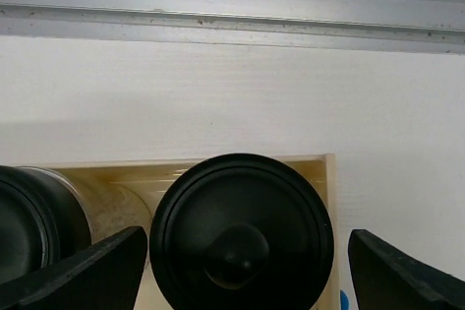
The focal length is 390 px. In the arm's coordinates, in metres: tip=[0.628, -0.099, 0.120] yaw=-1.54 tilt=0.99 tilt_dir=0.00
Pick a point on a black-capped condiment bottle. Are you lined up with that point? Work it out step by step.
Black-capped condiment bottle: pixel (241, 245)
Where the gripper would land, going straight down: (247, 236)
Gap right in the picture ≈ -0.001 m
Gap up in the picture ≈ -0.001 m
Picture right, in the arm's axes = (cos(yaw), sin(yaw)) = (cos(-1.54), sin(-1.54)) = (0.031, -1.000)
Picture up, in the arm's axes = (-sin(yaw), cos(yaw)) = (1.000, 0.031)
Move = gap right * picture right + gap up * picture up = -0.001 * (0.031, -1.000) + (-0.001) * (1.000, 0.031) = (-0.001, 0.001) m
Target = tip + move = (0.628, -0.099) + (-0.001, 0.001) = (0.627, -0.098) m
Distance to move = sqrt((-0.001)^2 + 0.001^2) = 0.001 m
Lined up (within 0.02 m)? 0.001 < 0.02, so yes
